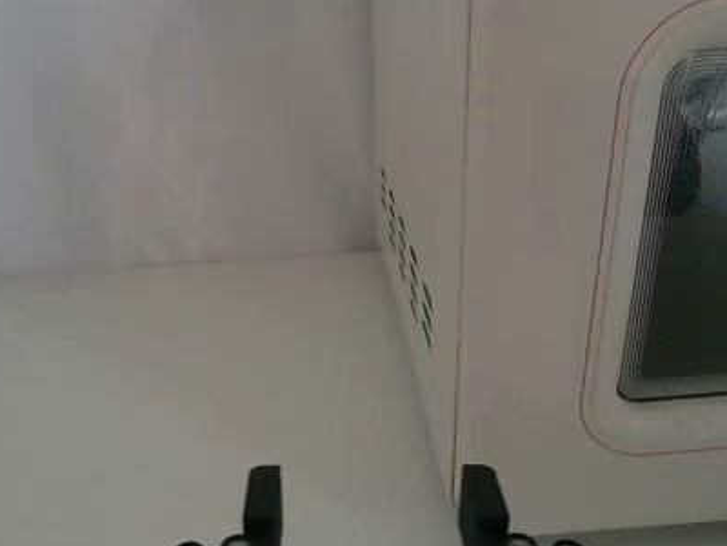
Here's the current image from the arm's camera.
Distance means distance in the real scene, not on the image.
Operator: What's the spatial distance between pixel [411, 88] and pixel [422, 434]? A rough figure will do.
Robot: Best guess: 18 centimetres.
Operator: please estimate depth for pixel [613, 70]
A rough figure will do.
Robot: It's roughly 20 centimetres from the lens.
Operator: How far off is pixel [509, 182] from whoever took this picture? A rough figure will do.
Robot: Maybe 22 centimetres.
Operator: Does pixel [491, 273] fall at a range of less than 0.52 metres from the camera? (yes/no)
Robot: Yes.
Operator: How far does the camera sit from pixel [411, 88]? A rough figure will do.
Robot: It's about 32 centimetres away.
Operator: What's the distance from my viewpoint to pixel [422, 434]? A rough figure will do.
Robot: 38 centimetres.
